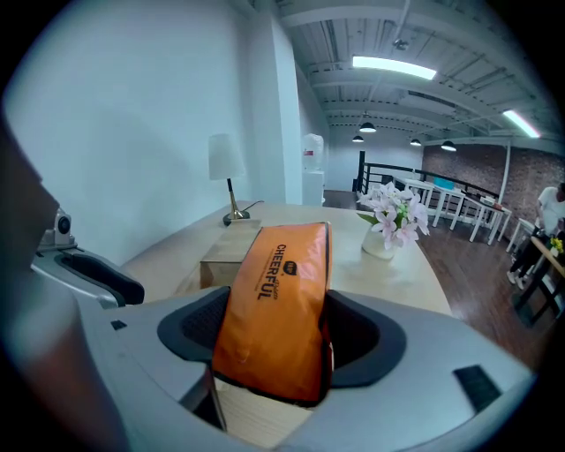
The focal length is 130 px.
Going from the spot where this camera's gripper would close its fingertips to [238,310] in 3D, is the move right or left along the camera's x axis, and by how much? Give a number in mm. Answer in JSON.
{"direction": "left", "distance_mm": 26}

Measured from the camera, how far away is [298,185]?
1419 millimetres

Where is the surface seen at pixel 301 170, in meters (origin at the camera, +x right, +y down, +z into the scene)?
(0.225, -0.599, 1.435)

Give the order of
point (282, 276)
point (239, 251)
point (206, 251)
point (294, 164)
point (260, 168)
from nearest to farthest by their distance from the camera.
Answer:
point (282, 276) → point (239, 251) → point (206, 251) → point (260, 168) → point (294, 164)

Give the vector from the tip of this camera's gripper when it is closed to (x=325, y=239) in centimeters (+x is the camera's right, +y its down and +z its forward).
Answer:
(5.0, -3.7, 2.1)

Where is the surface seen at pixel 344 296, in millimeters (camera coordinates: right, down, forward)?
(46, 53, 86)

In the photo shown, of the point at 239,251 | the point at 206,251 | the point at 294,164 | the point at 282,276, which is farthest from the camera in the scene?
the point at 294,164

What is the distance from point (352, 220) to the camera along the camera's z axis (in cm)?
54.5

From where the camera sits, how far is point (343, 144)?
4.402 m

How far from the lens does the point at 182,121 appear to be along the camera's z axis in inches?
18.26

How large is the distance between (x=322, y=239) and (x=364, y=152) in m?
4.145

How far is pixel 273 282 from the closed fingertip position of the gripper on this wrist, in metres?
0.010

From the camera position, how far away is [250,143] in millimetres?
968

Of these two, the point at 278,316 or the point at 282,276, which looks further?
the point at 282,276

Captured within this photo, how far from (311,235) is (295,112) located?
1449 millimetres

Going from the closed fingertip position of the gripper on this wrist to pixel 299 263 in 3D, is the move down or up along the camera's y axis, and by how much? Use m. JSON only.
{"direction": "up", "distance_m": 0.020}

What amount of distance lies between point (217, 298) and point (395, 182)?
3443 millimetres

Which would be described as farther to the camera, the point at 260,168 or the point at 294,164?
the point at 294,164

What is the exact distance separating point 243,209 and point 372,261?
26.08 inches

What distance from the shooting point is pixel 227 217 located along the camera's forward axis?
0.607 metres

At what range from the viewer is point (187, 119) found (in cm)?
48.5

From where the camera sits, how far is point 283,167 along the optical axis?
3.319 ft

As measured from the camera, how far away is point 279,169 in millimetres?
1028

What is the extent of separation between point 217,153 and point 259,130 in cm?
69.1

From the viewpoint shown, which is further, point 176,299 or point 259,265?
point 259,265

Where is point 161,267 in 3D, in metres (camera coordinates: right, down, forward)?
(-0.394, 0.145, 0.336)

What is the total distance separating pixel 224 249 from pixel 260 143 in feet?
3.242
